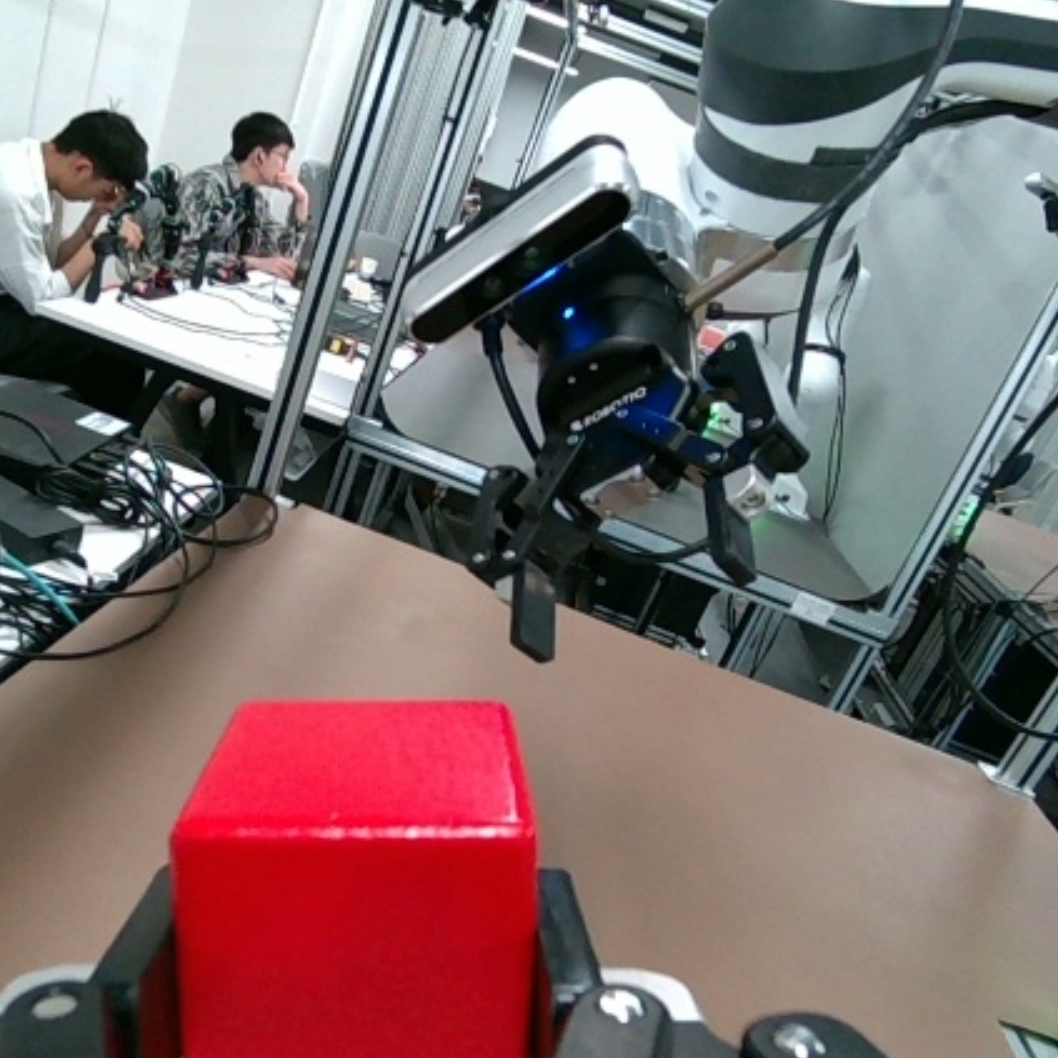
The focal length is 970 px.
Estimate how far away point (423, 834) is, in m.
0.128
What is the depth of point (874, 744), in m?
1.388
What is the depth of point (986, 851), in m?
1.184
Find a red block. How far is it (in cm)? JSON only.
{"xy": [356, 836], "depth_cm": 12.8}
